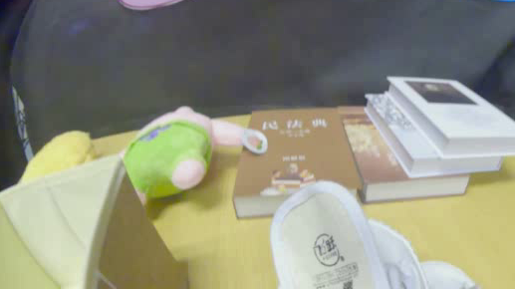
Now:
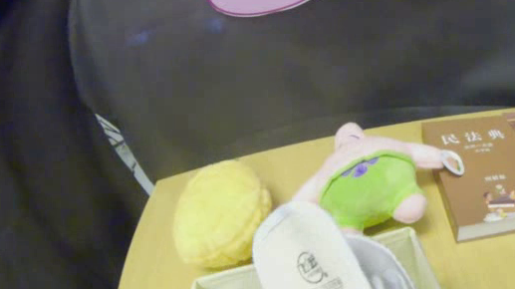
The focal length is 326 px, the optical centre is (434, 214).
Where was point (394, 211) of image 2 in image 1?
[172, 176]
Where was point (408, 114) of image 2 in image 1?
[258, 108]
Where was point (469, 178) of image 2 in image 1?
[267, 158]
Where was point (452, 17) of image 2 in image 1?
[312, 15]
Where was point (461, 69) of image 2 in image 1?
[315, 67]
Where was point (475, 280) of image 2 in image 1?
[241, 257]
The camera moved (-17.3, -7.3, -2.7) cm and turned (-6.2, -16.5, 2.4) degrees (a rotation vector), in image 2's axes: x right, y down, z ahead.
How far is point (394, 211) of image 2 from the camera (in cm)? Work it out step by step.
Match in image 1: (172, 176)
Lens distortion: too large to triangulate
Depth by eye ≈ 40.1 cm
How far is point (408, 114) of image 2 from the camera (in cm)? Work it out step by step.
Match in image 1: (258, 108)
Lens distortion: too large to triangulate
Depth by eye ≈ 78.1 cm
